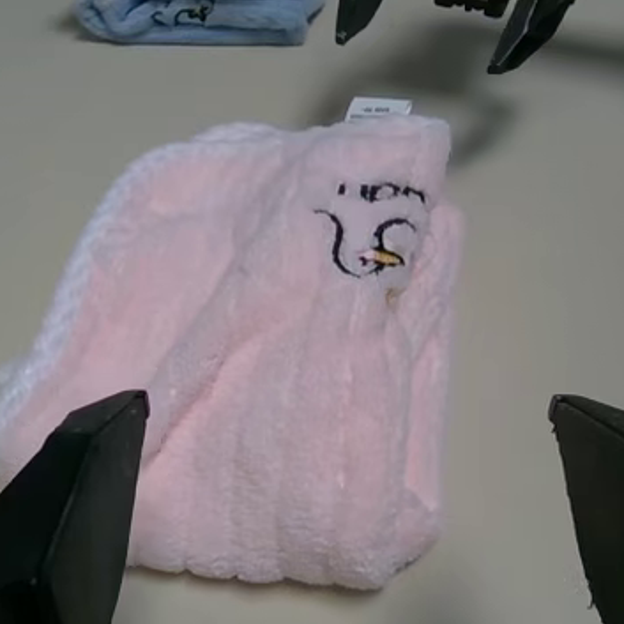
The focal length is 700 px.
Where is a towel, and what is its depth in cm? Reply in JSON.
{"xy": [273, 375], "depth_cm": 19.1}
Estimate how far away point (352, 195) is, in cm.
22.7
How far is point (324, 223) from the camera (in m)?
0.220
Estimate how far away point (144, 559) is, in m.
0.180
